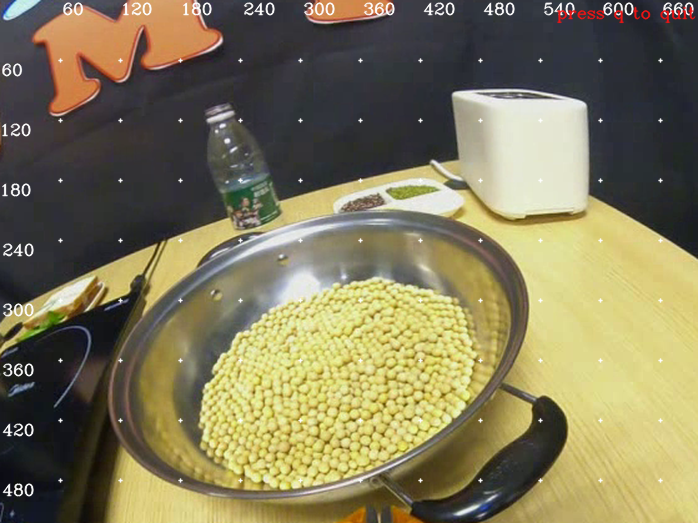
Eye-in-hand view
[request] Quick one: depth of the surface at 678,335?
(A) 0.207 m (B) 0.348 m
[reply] A
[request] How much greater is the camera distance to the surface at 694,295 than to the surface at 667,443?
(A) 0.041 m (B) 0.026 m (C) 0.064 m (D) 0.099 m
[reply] D
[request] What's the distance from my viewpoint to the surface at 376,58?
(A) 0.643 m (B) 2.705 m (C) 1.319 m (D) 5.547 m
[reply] A
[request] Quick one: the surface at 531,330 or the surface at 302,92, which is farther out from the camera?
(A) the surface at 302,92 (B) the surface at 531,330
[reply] A
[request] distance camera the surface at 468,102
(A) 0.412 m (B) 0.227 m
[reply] A
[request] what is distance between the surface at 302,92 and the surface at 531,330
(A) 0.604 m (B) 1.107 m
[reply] A
